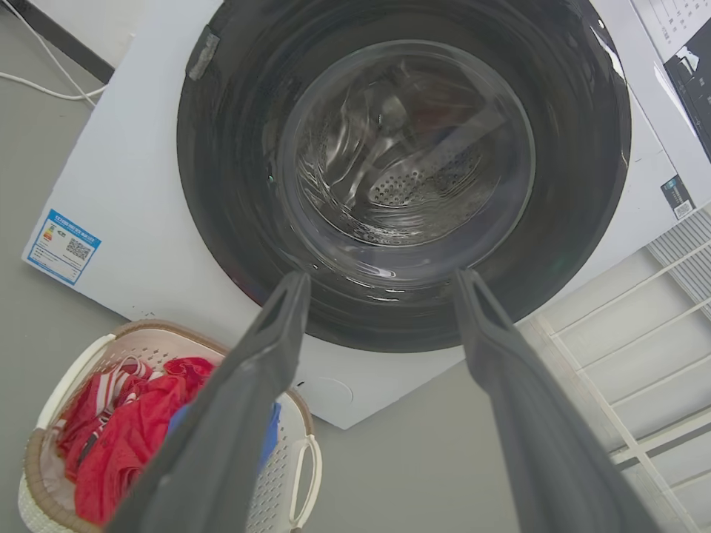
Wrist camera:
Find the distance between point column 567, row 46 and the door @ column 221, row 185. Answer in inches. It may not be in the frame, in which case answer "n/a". 14.7 in
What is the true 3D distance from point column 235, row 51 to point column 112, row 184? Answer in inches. 9.5 in
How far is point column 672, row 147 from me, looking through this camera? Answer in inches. 14.9 in
